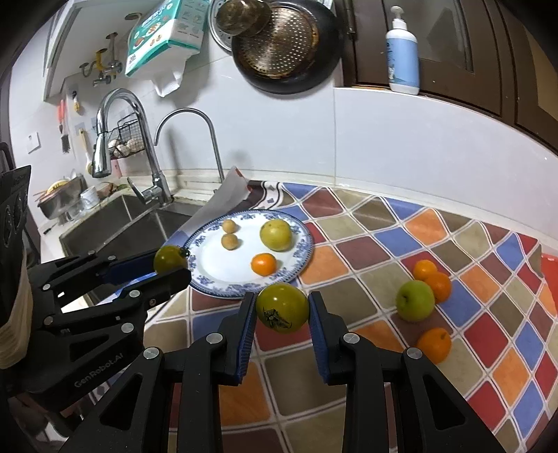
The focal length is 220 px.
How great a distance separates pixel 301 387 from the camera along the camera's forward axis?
17.2cm

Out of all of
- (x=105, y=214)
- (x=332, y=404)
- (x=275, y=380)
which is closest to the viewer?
(x=332, y=404)

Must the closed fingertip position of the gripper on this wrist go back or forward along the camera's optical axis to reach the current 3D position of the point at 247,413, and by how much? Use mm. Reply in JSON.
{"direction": "forward", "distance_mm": 23}

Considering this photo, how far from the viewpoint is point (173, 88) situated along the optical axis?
0.39 meters

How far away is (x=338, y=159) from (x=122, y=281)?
0.41 meters

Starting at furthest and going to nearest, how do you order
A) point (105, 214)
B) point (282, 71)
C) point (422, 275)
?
point (105, 214), point (282, 71), point (422, 275)

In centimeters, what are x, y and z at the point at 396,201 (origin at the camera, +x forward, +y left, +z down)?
(36.4, -21.6, -7.2)

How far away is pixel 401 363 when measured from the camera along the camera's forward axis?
63 millimetres

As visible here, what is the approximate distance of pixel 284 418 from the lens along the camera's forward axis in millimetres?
147

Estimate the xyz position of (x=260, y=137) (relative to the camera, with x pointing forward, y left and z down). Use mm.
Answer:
(446, 50, -232)

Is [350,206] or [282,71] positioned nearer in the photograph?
[282,71]

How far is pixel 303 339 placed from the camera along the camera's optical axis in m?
0.22

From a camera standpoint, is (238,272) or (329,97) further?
(329,97)

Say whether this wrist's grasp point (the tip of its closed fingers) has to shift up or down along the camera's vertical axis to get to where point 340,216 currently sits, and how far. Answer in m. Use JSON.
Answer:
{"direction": "up", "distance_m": 0.081}

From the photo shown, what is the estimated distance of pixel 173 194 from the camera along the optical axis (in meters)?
0.62

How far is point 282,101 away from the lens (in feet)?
1.22

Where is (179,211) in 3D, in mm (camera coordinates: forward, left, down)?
(546, 285, -78)

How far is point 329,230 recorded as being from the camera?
37.7cm

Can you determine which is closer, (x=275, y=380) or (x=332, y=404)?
(x=332, y=404)

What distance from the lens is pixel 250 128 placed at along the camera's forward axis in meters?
0.44

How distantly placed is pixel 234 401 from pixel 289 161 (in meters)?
0.44

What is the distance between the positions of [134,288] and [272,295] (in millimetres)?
85

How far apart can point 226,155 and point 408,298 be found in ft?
1.67

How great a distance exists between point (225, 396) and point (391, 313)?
0.21m

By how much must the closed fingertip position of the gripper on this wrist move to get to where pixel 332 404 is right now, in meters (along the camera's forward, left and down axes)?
(0.024, -0.046, 0.118)

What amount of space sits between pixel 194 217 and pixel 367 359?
0.40m

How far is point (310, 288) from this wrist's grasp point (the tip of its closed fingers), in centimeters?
15.5
